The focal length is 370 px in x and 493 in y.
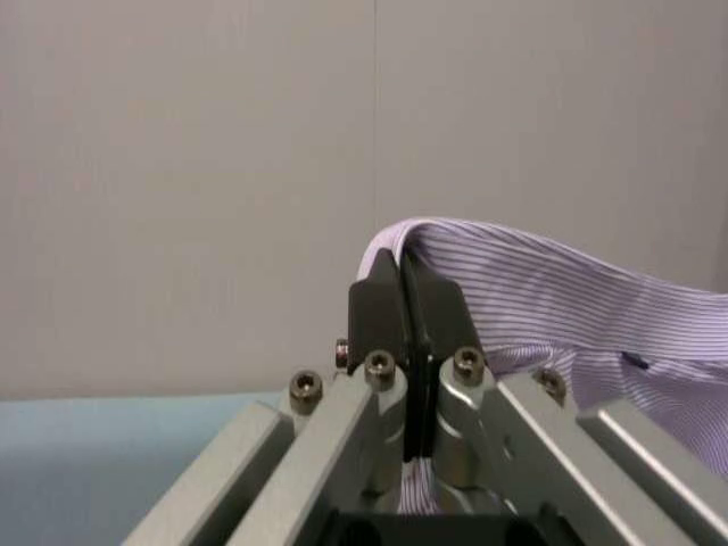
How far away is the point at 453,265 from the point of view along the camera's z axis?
0.520 feet

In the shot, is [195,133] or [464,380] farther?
[195,133]

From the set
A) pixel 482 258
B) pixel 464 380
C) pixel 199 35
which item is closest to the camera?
pixel 464 380

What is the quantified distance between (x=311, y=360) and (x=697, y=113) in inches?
31.50

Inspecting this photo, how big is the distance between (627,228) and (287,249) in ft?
2.152

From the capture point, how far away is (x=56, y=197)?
63.2 cm

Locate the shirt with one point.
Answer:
[546,303]

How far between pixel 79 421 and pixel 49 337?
0.144 m

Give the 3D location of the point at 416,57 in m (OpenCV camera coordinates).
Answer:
(0.095, -0.275, 0.627)

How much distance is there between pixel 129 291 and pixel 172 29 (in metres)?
0.353

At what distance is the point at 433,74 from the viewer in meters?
0.635

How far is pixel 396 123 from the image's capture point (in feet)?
2.125

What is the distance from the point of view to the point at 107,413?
0.650 metres

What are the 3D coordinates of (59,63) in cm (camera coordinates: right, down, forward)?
(-48.6, -25.3, 59.1)

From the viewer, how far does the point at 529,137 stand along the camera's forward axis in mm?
666

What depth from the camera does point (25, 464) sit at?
0.595 m

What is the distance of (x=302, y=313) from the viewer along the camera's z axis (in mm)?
706
